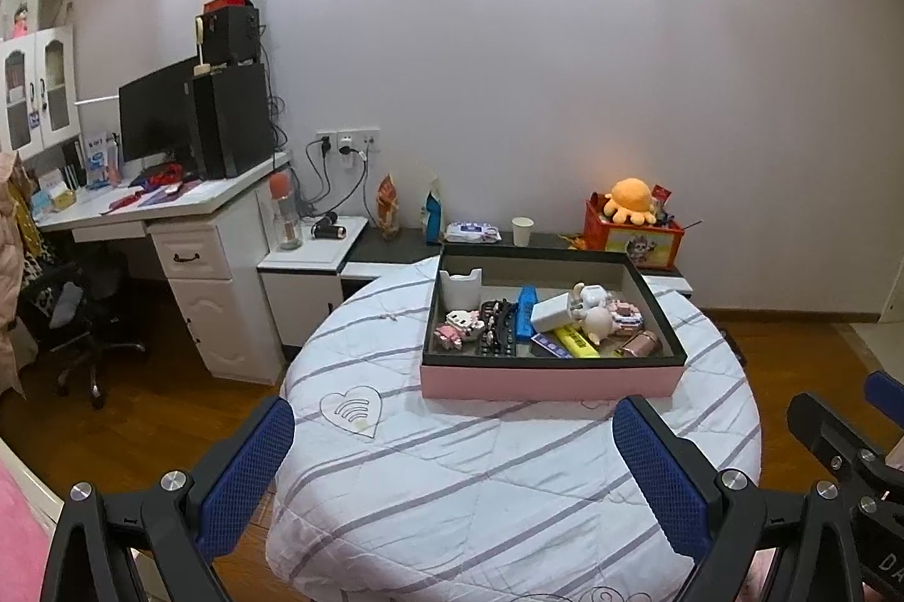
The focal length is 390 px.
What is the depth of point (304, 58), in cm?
115.7
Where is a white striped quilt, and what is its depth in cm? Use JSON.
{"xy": [460, 489], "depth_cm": 29.7}
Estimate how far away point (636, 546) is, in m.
0.234
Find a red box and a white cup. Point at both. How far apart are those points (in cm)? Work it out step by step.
Red box: pixel (630, 231), depth ≈ 116.8 cm
White cup: pixel (461, 285), depth ≈ 48.1 cm
Offset across the image ≈ 61.2 cm
Depth offset = 116.8 - 48.1 = 68.7 cm
Straight-line distance = √(offset across the image² + depth offset²) = √(61.2² + 68.7²) = 92.0 cm
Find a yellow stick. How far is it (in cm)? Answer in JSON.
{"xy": [575, 342], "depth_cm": 43.2}
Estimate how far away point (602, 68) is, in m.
1.108
